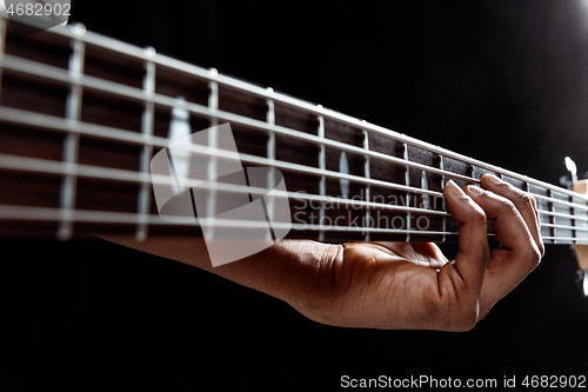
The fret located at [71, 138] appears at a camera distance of 0.098 m.
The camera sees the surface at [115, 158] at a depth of 0.104 m.
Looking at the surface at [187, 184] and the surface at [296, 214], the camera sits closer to the surface at [187, 184].
